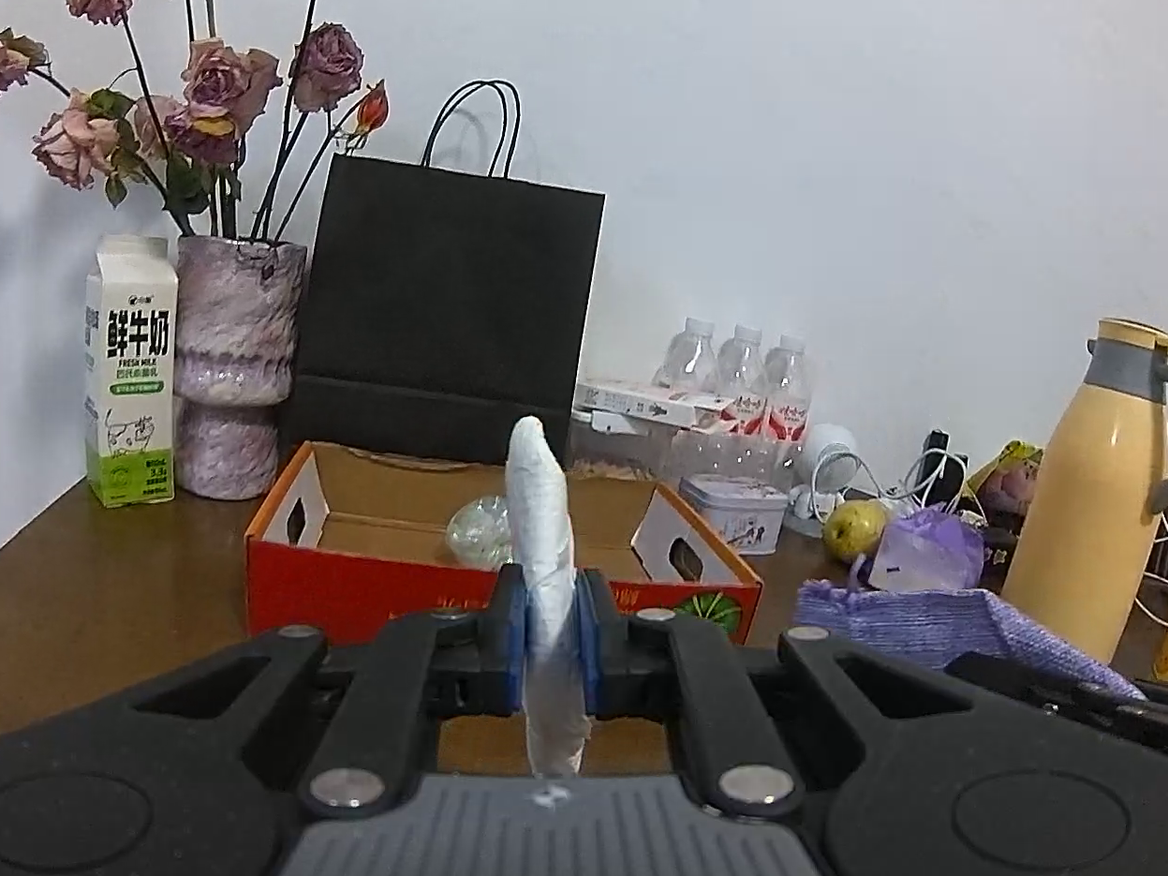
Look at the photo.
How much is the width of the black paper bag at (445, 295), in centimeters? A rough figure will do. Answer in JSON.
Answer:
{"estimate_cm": 25}
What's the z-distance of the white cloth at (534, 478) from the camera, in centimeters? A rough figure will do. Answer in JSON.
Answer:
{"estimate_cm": 14}
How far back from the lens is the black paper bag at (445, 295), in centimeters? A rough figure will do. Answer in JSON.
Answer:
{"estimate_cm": 61}
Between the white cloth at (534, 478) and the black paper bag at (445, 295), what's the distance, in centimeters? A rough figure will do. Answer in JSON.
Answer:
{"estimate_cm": 50}
